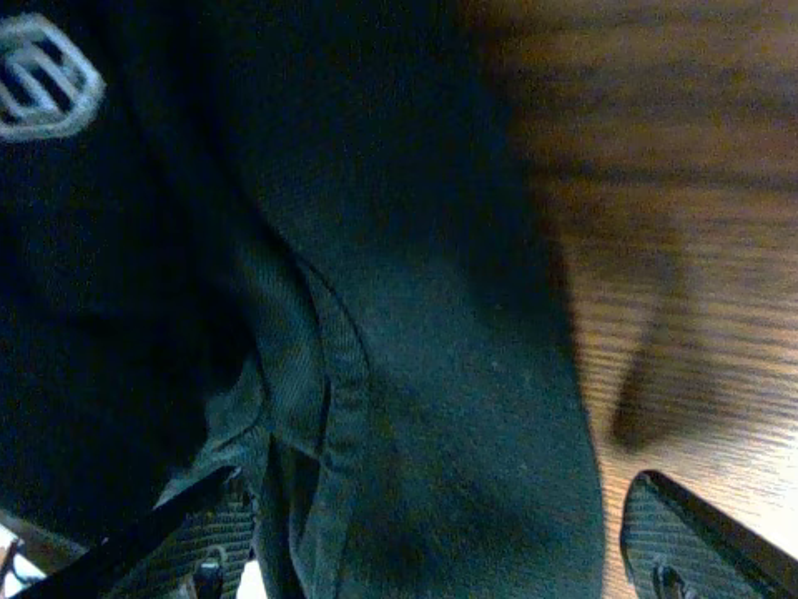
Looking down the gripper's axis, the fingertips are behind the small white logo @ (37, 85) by 11mm.
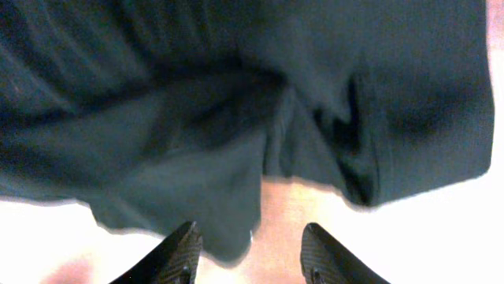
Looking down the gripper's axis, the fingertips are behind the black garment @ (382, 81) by 76mm.
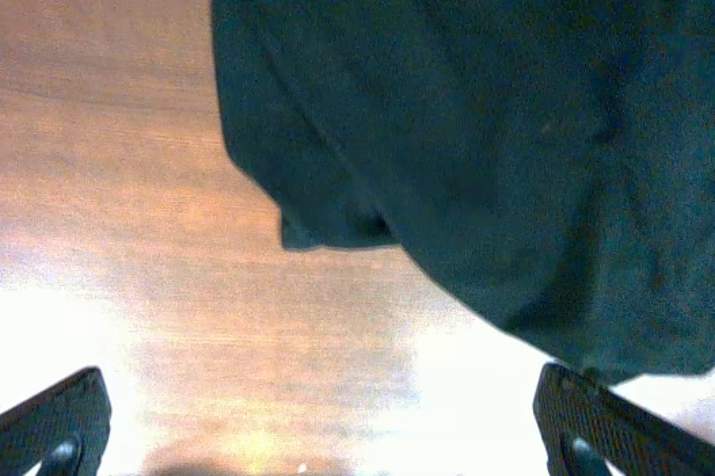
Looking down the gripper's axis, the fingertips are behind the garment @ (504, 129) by 279mm.
